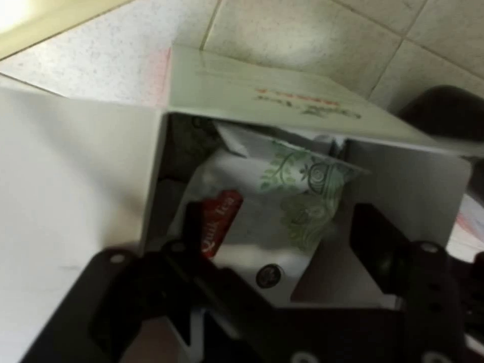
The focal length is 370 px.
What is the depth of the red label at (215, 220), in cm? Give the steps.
Actual size ≈ 1.3 cm
Edges: (203, 214), (229, 227)
Size in pixels = √((229 - 203)² + (227 - 214)²) = 29 px
Distance = focal length × actual size / size in pixels = 370 × 1.3 / 29 = 16.6 cm
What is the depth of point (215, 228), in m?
0.16
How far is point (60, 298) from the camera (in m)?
0.13
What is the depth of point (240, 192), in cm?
15.6
